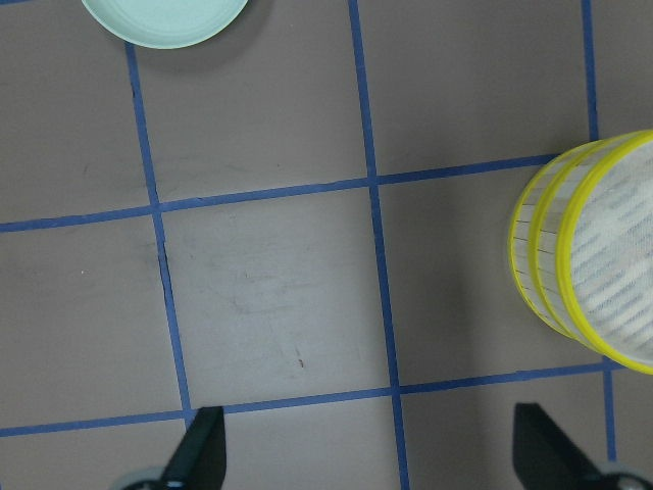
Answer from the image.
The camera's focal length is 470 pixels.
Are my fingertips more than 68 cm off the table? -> No
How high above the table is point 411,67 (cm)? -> 0.0 cm
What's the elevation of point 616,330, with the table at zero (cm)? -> 9.0 cm
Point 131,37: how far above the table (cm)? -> 2.2 cm
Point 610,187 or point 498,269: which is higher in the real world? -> Point 610,187
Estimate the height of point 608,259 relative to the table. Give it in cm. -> 8.9 cm
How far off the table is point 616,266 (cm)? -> 8.9 cm
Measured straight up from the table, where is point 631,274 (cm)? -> 8.8 cm
